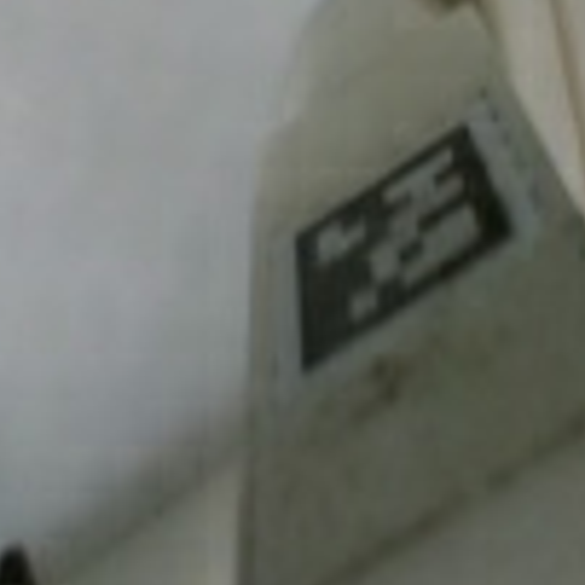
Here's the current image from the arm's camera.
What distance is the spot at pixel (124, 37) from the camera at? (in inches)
The camera is 5.7 in from the spot at pixel (124, 37).
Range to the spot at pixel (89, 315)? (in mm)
Its depth is about 155 mm.
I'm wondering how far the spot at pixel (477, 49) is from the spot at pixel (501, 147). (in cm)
It's about 2.2 cm.
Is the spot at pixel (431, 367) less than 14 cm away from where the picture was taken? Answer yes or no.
yes
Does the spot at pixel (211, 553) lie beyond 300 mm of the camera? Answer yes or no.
no
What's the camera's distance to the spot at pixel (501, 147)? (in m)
0.092 m from the camera.
